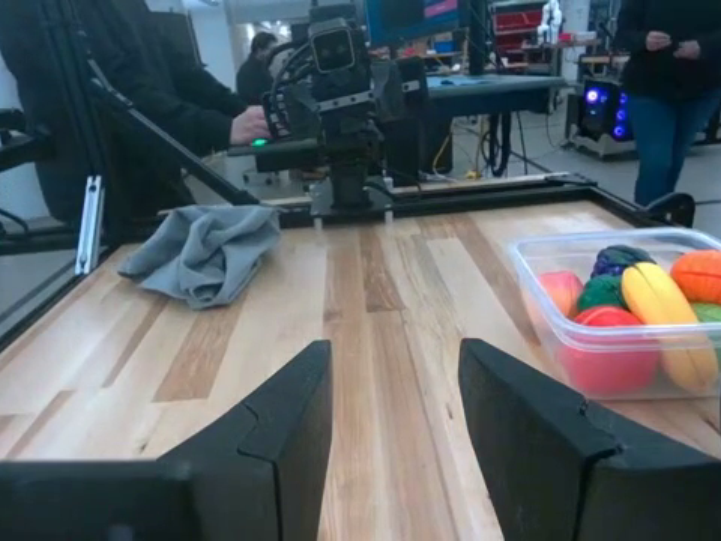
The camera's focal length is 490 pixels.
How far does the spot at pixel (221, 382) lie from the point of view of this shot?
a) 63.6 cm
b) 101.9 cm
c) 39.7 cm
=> c) 39.7 cm
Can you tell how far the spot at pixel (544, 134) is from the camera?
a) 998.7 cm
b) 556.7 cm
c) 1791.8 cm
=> b) 556.7 cm
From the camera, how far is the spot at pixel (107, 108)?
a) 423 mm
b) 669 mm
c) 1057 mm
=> b) 669 mm
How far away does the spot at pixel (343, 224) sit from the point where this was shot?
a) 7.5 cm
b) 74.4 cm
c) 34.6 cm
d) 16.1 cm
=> b) 74.4 cm
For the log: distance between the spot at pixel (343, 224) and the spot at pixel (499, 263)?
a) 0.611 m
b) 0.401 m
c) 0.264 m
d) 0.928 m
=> c) 0.264 m
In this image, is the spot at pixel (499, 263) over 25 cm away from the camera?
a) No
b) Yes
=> b) Yes
